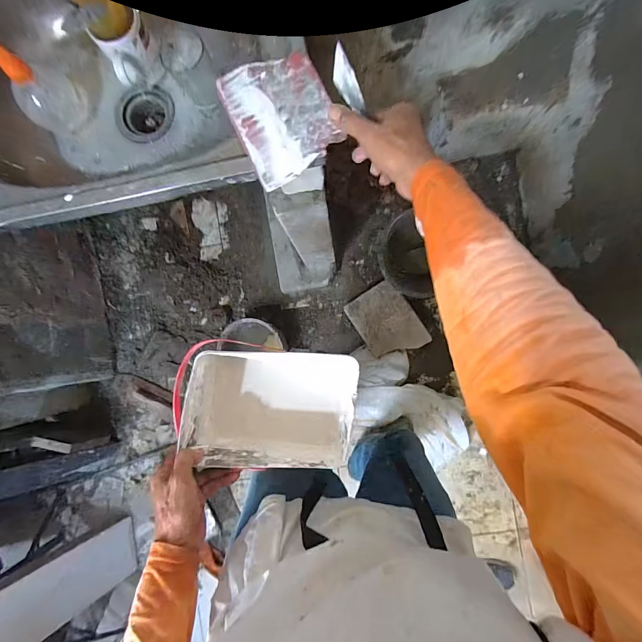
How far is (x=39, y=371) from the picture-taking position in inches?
41.59

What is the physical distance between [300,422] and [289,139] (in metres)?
0.45

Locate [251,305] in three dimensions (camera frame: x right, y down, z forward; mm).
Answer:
(-263, -61, 1352)

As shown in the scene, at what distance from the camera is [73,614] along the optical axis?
121.9cm

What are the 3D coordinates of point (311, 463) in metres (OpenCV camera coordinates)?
(-0.014, 0.205, 0.511)

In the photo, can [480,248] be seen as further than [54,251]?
No

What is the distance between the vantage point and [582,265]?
1013 millimetres

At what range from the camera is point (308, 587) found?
331 mm

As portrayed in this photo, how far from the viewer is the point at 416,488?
54.9cm

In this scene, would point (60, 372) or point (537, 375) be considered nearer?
point (537, 375)

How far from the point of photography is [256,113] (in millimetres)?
480

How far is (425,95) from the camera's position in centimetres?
100.9

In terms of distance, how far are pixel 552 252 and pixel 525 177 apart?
28.5cm

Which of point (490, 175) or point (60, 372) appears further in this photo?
point (490, 175)

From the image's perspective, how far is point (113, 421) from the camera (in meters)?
1.35

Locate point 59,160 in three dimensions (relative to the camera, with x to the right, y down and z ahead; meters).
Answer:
(-0.485, -0.298, 0.660)

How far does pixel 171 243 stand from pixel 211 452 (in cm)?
106.2

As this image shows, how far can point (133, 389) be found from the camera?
4.482ft

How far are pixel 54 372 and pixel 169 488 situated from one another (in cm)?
92.3

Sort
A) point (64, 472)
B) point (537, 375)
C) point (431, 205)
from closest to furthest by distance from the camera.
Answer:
1. point (537, 375)
2. point (431, 205)
3. point (64, 472)

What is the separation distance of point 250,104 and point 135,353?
3.894 ft

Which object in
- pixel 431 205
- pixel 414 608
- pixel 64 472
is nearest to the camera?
pixel 414 608

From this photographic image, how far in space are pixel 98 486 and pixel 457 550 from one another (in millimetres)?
1407
